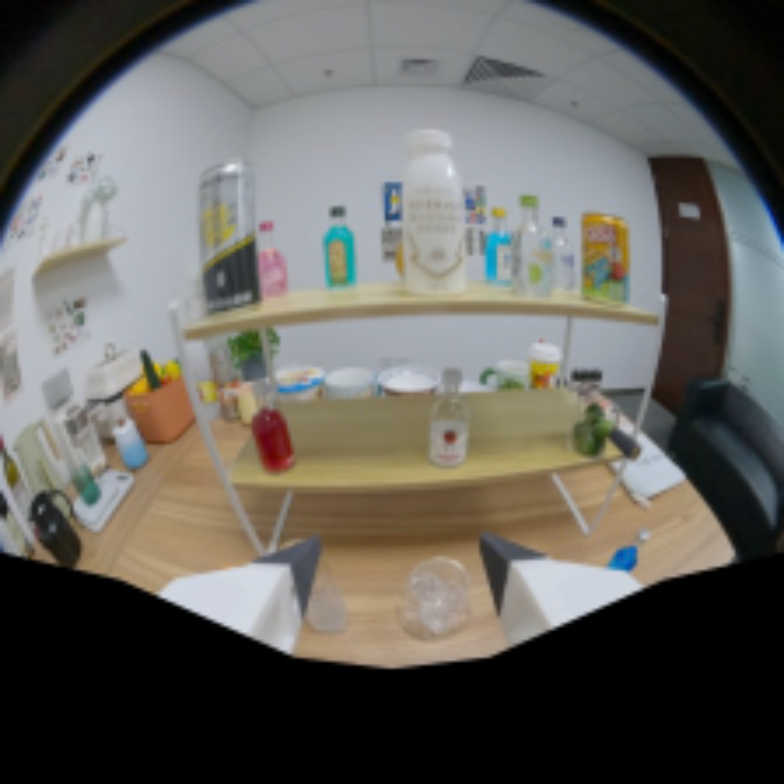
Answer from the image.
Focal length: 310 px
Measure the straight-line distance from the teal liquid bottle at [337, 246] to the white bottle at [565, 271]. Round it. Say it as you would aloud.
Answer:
Eleven inches
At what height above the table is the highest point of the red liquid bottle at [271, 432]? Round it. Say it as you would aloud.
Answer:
Ten inches
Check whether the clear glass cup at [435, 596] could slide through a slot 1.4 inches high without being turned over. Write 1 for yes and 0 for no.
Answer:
0
